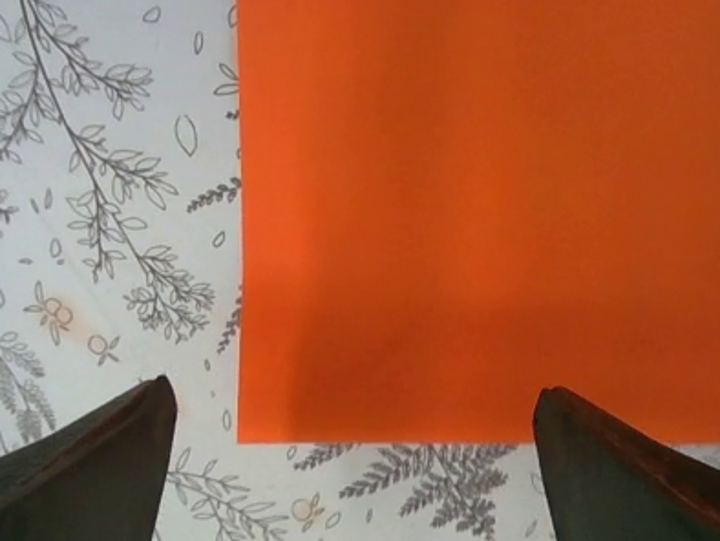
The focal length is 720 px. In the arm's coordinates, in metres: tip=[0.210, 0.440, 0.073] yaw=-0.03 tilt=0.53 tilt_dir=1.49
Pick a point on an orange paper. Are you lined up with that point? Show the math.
Orange paper: at (594, 130)
Spot straight below the gripper: (348, 301)
Error right in the picture ≈ 0.066 m
Error up in the picture ≈ 0.048 m
Picture right, in the arm's axes = (cos(yaw), sin(yaw)) = (cos(-0.03), sin(-0.03)) = (1.000, -0.030)
Picture up, in the arm's axes = (-sin(yaw), cos(yaw)) = (0.030, 1.000)
Move = error right * picture right + error up * picture up = 0.066 * (1.000, -0.030) + 0.048 * (0.030, 1.000) = (0.067, 0.046) m
Goal = tip + move = (0.210, 0.440) + (0.067, 0.046) = (0.277, 0.486) m
Length of the move = sqrt(0.067^2 + 0.046^2) = 0.081 m
Lined up (within 0.02 m)? 0.081 >= 0.02, so no
